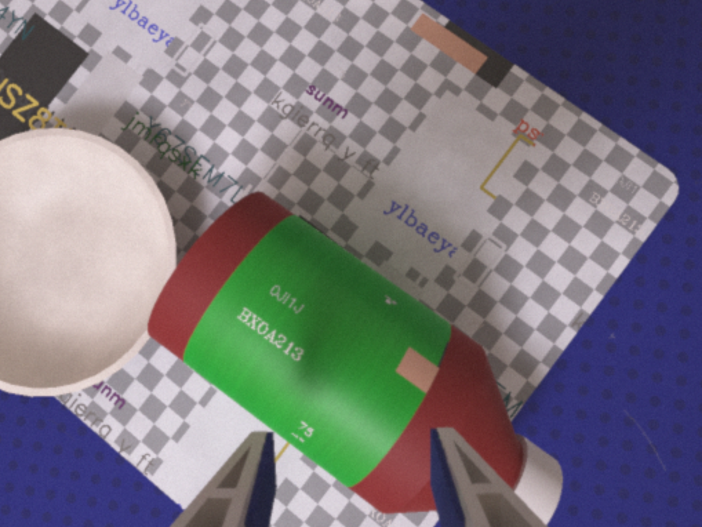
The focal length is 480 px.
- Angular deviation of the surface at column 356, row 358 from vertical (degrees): 75°
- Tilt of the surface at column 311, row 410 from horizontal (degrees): 21°
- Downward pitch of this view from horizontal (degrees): 88°
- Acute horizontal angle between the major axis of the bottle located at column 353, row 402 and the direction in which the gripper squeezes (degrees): 37°
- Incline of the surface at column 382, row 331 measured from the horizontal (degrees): 35°
